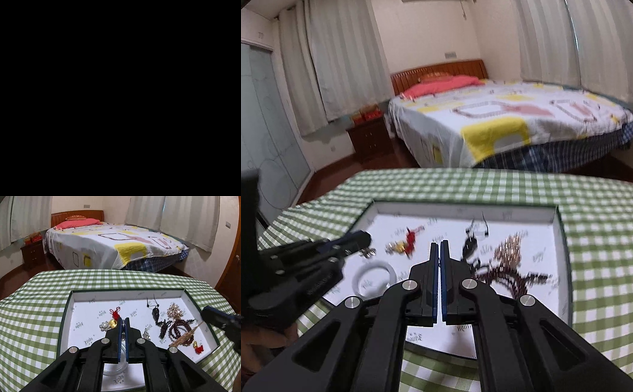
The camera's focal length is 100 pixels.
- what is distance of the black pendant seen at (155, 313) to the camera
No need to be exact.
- From the look of it, the black pendant seen at (155, 313) is 23 cm from the camera.
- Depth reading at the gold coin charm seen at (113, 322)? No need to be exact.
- The distance from the camera to the gold coin charm seen at (113, 322) is 21 cm.
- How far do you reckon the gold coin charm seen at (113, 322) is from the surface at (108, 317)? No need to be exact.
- A straight line from the gold coin charm seen at (113, 322) to the surface at (108, 317) would be 2 cm long.
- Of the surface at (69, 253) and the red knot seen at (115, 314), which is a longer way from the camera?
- In this photo, of the surface at (69, 253) and the red knot seen at (115, 314), the more distant one is the surface at (69, 253).
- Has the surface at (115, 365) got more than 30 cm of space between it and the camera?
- nope
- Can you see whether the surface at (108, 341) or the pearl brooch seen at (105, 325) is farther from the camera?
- Between the surface at (108, 341) and the pearl brooch seen at (105, 325), the greater distance from the camera belongs to the pearl brooch seen at (105, 325).
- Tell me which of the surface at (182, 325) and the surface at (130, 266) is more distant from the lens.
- When the surface at (182, 325) and the surface at (130, 266) are compared by camera distance, the farther is the surface at (130, 266).
